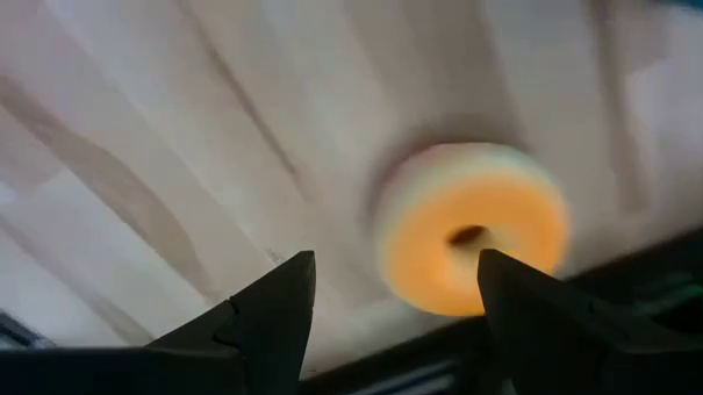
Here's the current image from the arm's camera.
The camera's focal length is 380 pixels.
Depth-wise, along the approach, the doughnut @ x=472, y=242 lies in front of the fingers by 4.6 cm.
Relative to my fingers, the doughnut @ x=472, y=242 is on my right.
